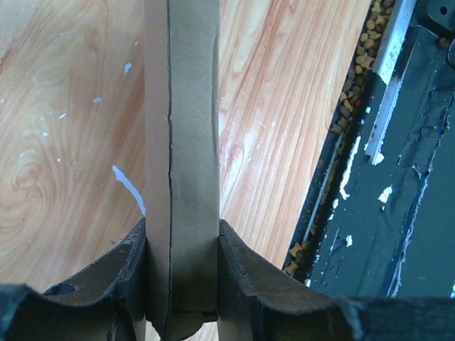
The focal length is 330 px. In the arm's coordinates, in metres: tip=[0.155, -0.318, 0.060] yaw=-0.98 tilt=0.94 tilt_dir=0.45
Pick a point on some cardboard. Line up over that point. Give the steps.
Cardboard: pixel (182, 21)
Where the gripper would land: (184, 225)
Offset right in the picture ≈ -0.008 m
Offset up in the picture ≈ 0.073 m
Picture right, in the arm's axes = (cos(yaw), sin(yaw)) = (cos(-0.98), sin(-0.98)) = (0.557, -0.830)
Picture up, in the arm's axes = (-sin(yaw), cos(yaw)) = (0.830, 0.557)
Move = offset right * picture right + offset up * picture up = -0.008 * (0.557, -0.830) + 0.073 * (0.830, 0.557) = (0.056, 0.047) m
New position = tip + move = (0.155, -0.318) + (0.056, 0.047) = (0.211, -0.271) m
Length of the move = sqrt(0.056^2 + 0.047^2) = 0.073 m
Lined up before the move (within 0.02 m)? 0.073 >= 0.02, so no
